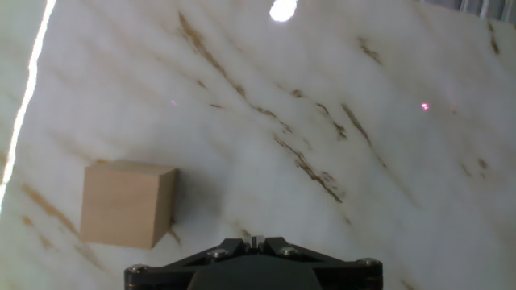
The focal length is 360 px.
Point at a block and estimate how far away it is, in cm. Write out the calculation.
Pixel: (127, 197)
Edge pixels: (83, 199), (173, 209)
Size in the image = sqrt((173 - 83)^2 + (209 - 199)^2) = 91 px
Real size: about 7.3 cm
Distance from the camera = focal length * real size / size in the image = 360 * 7.3 / 91 = 28.9 cm
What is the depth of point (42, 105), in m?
0.324
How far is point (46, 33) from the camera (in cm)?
32.2
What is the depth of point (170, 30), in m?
0.323
